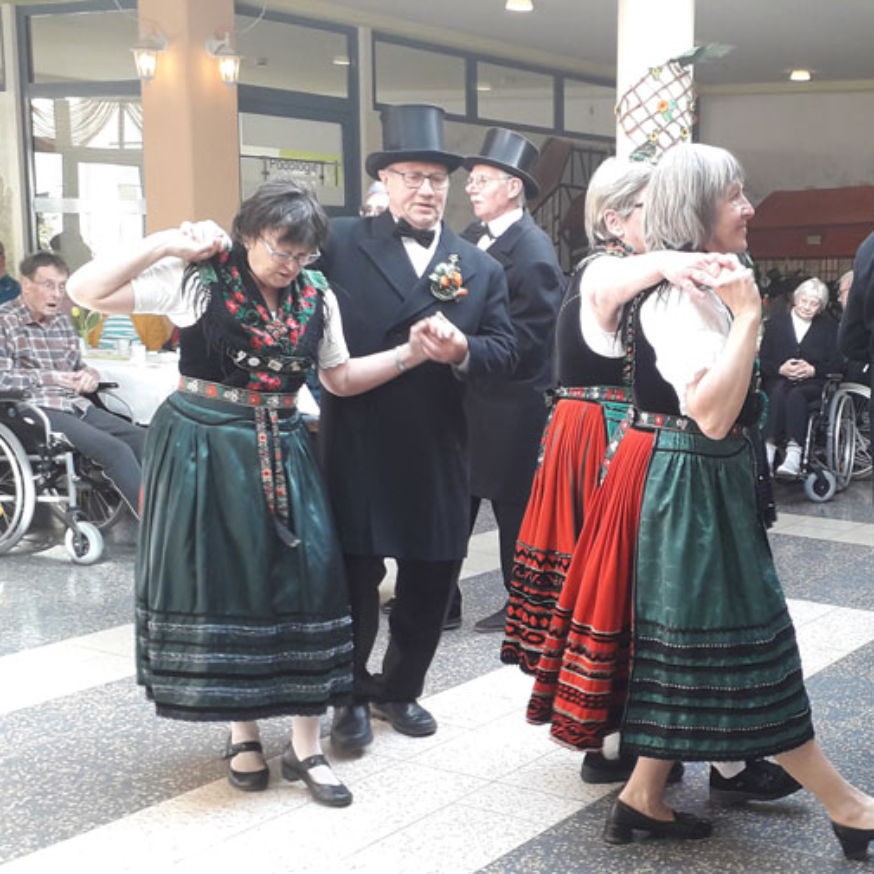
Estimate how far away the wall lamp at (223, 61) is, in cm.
869.5
